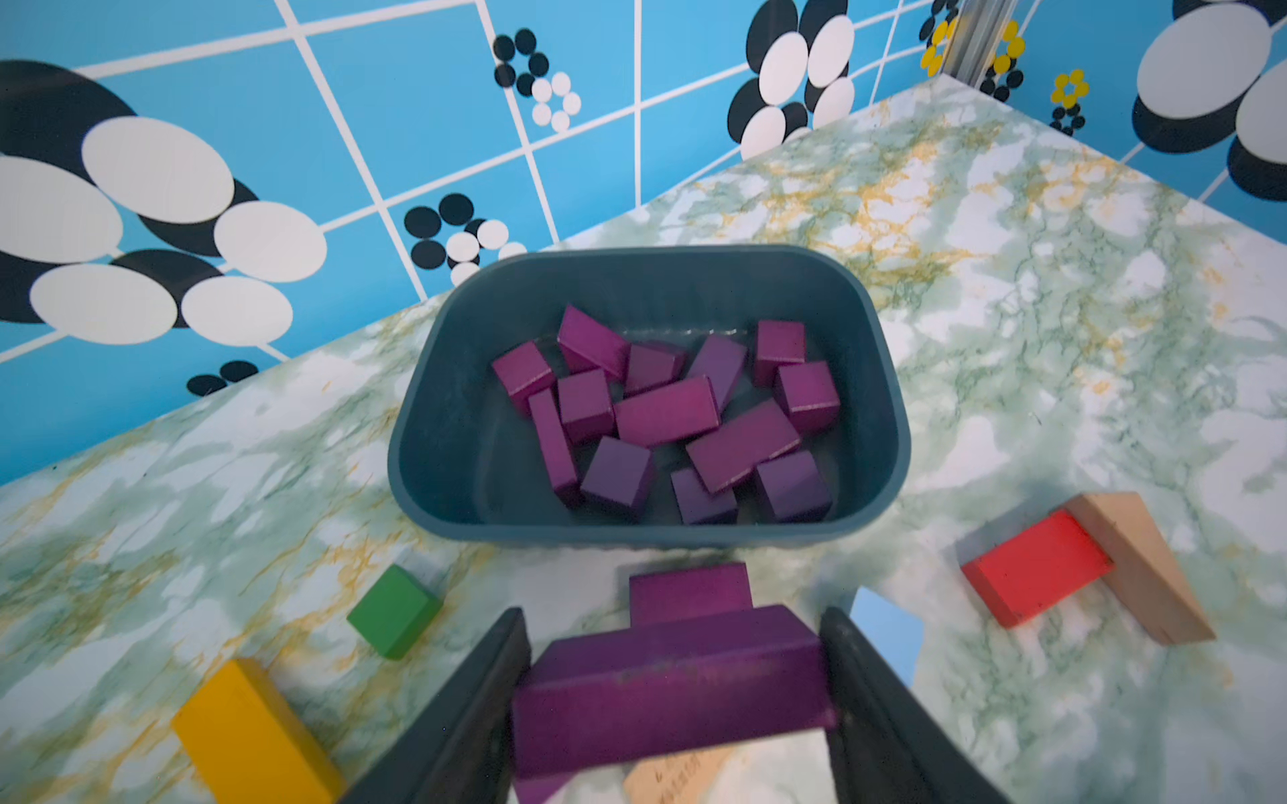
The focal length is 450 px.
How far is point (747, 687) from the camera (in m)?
0.084
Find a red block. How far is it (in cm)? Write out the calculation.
Pixel: (1052, 559)
Edge pixels: (983, 599), (1091, 538)
Apparent span = sqrt((1091 - 983)^2 + (599 - 538)^2) = 124 px
Physical span: about 6.2 cm
Depth = focal length * physical span / apparent span = 450 * 6.2 / 124 = 22.5 cm
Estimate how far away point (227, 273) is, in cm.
29.1
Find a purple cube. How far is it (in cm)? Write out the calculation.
Pixel: (793, 490)
Edge pixels: (761, 501), (823, 480)
Apparent span = sqrt((823 - 761)^2 + (501 - 480)^2) = 65 px
Physical span: about 3.3 cm
Depth = focal length * physical span / apparent span = 450 * 3.3 / 65 = 22.8 cm
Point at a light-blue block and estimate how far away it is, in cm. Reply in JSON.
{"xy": [891, 626], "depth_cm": 19.5}
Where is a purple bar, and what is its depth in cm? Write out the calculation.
Pixel: (757, 437)
Edge pixels: (697, 472), (788, 421)
Apparent span = sqrt((788 - 697)^2 + (472 - 421)^2) = 104 px
Physical span: about 5.7 cm
Depth = focal length * physical span / apparent span = 450 * 5.7 / 104 = 24.7 cm
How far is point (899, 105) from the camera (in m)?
0.473
